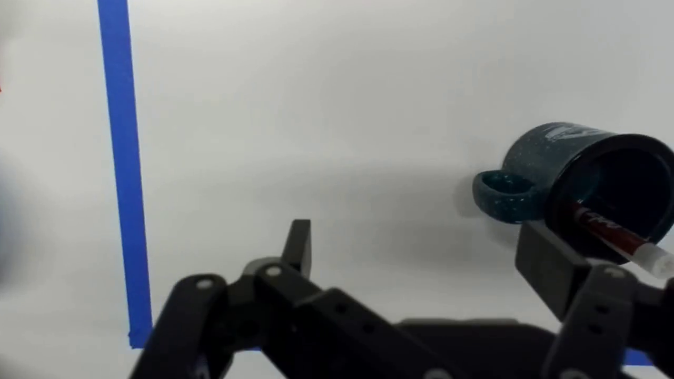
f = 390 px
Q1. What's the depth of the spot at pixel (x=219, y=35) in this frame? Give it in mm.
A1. 319

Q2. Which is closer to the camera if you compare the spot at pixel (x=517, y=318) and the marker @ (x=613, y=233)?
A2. marker @ (x=613, y=233)

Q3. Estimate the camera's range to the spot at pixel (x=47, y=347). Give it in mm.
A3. 417

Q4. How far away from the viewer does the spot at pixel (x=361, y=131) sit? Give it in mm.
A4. 350

